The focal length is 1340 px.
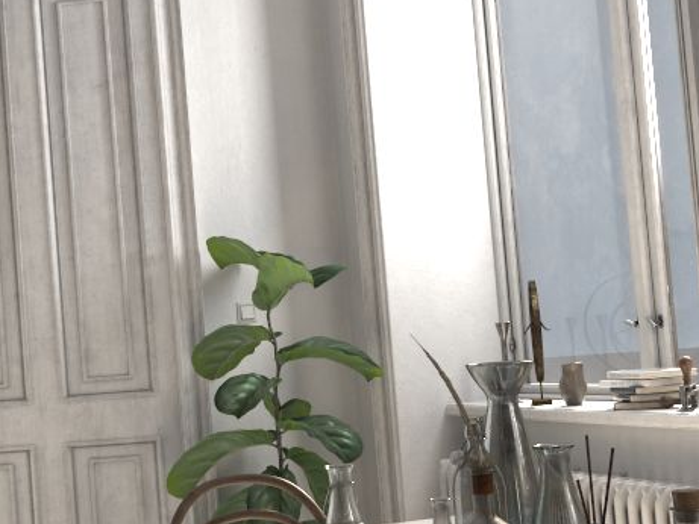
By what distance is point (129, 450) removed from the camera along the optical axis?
5.07m

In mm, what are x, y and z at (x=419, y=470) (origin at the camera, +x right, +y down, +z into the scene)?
(255, 772, 5016)

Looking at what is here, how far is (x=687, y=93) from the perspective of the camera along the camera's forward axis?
3.39 meters

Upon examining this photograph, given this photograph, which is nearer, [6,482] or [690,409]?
[690,409]

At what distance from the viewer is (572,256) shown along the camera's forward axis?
15.8 ft

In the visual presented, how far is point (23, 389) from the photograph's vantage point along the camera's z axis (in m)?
5.07

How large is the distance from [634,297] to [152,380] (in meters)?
1.80

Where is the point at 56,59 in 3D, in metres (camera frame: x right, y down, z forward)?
(-1.13, -0.79, 5.15)

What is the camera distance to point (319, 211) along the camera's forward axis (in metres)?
5.34

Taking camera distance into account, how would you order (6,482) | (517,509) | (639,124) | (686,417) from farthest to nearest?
(6,482) > (639,124) > (686,417) > (517,509)

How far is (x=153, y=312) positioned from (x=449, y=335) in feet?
3.68

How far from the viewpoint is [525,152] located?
5.06 meters

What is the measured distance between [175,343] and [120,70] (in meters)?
1.08

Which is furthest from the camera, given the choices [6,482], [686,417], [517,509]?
[6,482]

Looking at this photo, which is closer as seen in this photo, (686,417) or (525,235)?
(686,417)

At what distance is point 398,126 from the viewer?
5101 mm

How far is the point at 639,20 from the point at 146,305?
6.74 ft

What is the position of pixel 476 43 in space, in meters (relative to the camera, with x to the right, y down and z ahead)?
(0.48, -0.84, 5.26)

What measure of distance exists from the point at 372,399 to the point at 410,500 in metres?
0.40

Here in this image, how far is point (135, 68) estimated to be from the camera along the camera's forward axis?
5128mm

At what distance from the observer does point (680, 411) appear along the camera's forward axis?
3.89 metres

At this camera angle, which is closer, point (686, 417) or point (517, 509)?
point (517, 509)

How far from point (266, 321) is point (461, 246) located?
802mm
